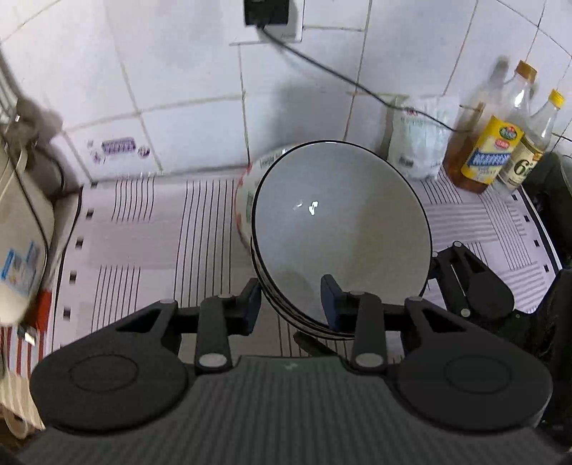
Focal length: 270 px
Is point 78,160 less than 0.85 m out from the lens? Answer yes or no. yes
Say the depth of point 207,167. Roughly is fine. 0.42 m.
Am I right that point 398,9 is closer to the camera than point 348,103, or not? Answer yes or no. yes
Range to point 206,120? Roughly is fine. The camera is 0.35 m from point 206,120.
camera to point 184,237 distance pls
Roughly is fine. Point 184,237 sits about 0.34 m away.
